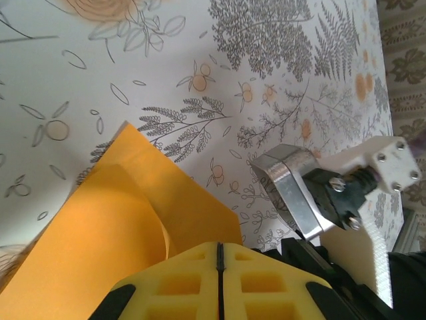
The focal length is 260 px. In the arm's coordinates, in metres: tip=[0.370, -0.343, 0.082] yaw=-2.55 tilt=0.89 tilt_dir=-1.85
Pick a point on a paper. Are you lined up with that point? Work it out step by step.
Paper: at (100, 227)
Spot straight below the gripper: (140, 230)
Gap right in the picture ≈ -0.021 m
Gap up in the picture ≈ 0.005 m
Picture right, in the arm's axes = (cos(yaw), sin(yaw)) = (cos(-2.55), sin(-2.55)) = (-0.830, -0.558)
Picture up, in the arm's axes = (-sin(yaw), cos(yaw)) = (0.558, -0.830)
Move = gap right × picture right + gap up × picture up = -0.021 × (-0.830, -0.558) + 0.005 × (0.558, -0.830) = (0.020, 0.008) m
New position = tip + move = (0.370, -0.343) + (0.020, 0.008) = (0.390, -0.335) m
Distance to move = √(0.020² + 0.008²) = 0.022 m
Lined up (within 0.02 m)? 0.022 ≥ 0.02, so no
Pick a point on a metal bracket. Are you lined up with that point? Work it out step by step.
Metal bracket: at (293, 193)
Spot straight below the gripper: (140, 230)
Gap right in the picture ≈ 0.038 m
Gap up in the picture ≈ 0.021 m
Picture right, in the arm's axes = (cos(yaw), sin(yaw)) = (cos(-2.55), sin(-2.55)) = (-0.830, -0.558)
Picture up, in the arm's axes = (-sin(yaw), cos(yaw)) = (0.558, -0.830)
Move = gap right × picture right + gap up × picture up = 0.038 × (-0.830, -0.558) + 0.021 × (0.558, -0.830) = (-0.020, -0.039) m
New position = tip + move = (0.370, -0.343) + (-0.020, -0.039) = (0.350, -0.382) m
Distance to move = √((-0.020)² + (-0.039)²) = 0.044 m
Lined up (within 0.02 m)? 0.044 ≥ 0.02, so no
